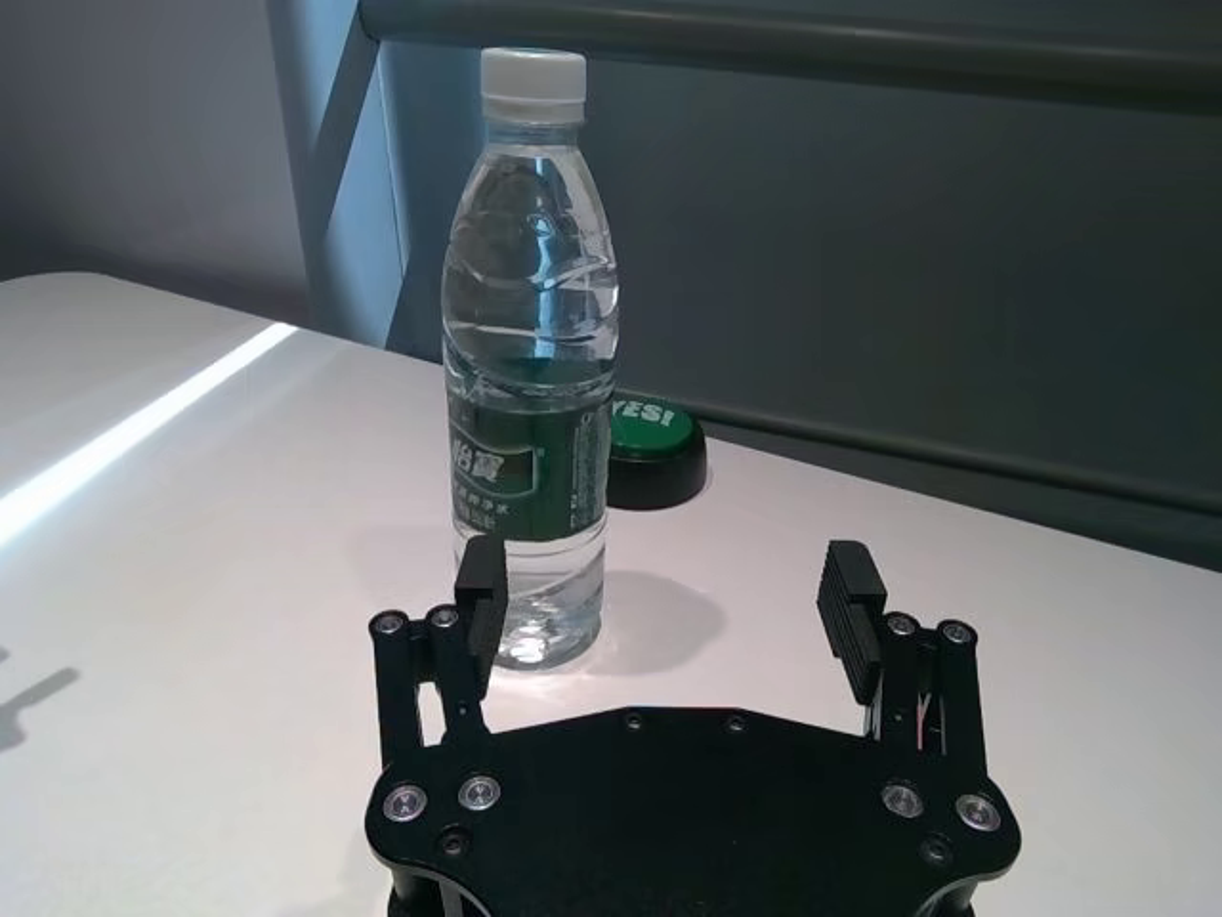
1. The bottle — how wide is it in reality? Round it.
6 centimeters wide.
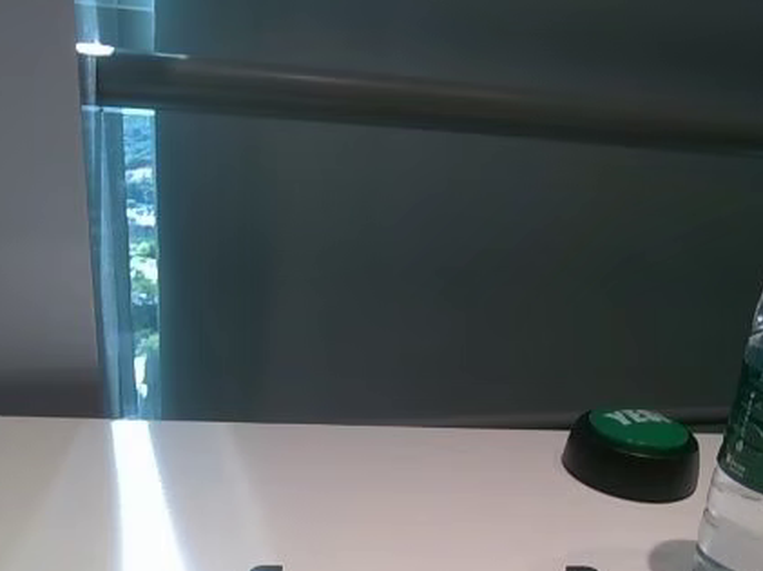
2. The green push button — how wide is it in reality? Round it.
8 centimeters wide.
